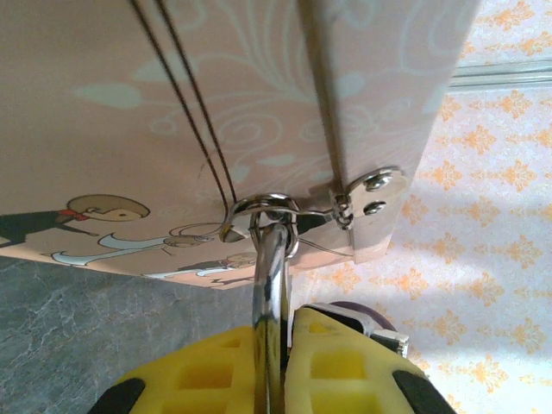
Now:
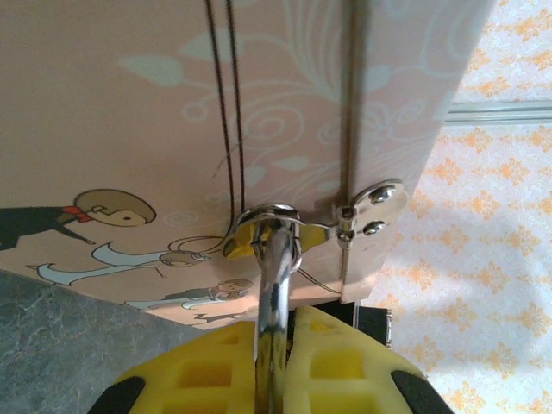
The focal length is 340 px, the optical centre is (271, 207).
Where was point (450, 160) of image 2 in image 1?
[482, 128]
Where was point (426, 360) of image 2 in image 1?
[448, 334]
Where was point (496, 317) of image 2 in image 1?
[524, 293]
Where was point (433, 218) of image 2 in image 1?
[461, 190]
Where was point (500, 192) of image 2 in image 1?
[537, 161]
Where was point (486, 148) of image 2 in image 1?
[524, 113]
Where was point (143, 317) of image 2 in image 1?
[158, 305]
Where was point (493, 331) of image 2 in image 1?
[521, 307]
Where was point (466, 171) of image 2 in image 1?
[499, 139]
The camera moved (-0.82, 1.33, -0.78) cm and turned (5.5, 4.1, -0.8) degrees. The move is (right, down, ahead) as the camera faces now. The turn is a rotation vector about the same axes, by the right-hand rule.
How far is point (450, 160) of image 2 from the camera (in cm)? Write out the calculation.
Same point in image 1: (482, 128)
Lens distortion: small
Corrected for the turn = (482, 128) rotated by (-5.5, -4.1, 0.8) degrees = (447, 167)
Parallax in y = 167 − 160 = 7 px, too small to triangulate
Depth by eye ≈ 70.6 cm
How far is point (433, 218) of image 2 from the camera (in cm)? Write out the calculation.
Same point in image 1: (461, 190)
Lens distortion: small
Corrected for the turn = (461, 190) rotated by (-5.5, -4.1, 0.8) degrees = (430, 225)
Parallax in y = 225 − 218 = 7 px, too small to triangulate
Depth by eye ≈ 67.9 cm
